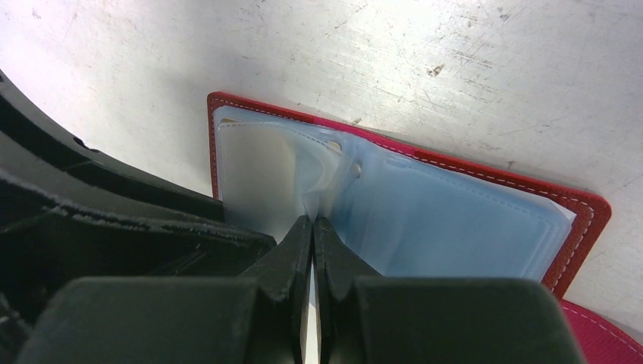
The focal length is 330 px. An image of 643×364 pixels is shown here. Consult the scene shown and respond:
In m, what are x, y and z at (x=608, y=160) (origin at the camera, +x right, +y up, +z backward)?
(0.082, 0.006, -0.092)

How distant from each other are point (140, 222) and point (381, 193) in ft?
0.275

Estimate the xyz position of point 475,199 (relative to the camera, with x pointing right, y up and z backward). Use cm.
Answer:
(5.2, -0.6, -10.9)

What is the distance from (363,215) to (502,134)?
5.7 centimetres

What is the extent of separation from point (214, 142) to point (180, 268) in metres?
0.072

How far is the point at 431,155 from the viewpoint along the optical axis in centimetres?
11.6

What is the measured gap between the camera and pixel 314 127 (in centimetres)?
13.4

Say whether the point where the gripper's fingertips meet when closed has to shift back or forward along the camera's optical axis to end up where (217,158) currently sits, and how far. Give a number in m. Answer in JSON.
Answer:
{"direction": "forward", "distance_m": 0.022}

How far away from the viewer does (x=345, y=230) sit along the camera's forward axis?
0.139 m

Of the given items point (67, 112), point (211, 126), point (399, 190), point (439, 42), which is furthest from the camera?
point (67, 112)

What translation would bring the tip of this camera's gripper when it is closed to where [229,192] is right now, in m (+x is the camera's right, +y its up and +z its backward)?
(-0.043, 0.013, -0.020)

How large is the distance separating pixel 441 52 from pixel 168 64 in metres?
0.133

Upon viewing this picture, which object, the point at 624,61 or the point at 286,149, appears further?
the point at 286,149

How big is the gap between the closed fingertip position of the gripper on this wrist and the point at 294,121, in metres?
0.045

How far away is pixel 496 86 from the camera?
0.099 meters

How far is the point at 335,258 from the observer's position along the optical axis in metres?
0.091

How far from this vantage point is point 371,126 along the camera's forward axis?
0.124m

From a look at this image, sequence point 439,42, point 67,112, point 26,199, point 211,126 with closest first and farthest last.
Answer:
point 26,199 → point 439,42 → point 211,126 → point 67,112

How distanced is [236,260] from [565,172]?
0.392 ft

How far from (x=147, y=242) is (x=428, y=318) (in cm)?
10.3

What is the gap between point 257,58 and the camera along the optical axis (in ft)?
0.452

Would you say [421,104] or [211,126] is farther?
[211,126]

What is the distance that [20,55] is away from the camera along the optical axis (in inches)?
9.47

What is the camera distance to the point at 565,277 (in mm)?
107

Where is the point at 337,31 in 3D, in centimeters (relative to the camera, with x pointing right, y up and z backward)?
(0.7, 5.3, -11.6)

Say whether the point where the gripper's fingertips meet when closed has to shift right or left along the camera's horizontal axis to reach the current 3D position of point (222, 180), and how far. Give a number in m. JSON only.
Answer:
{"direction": "left", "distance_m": 0.047}
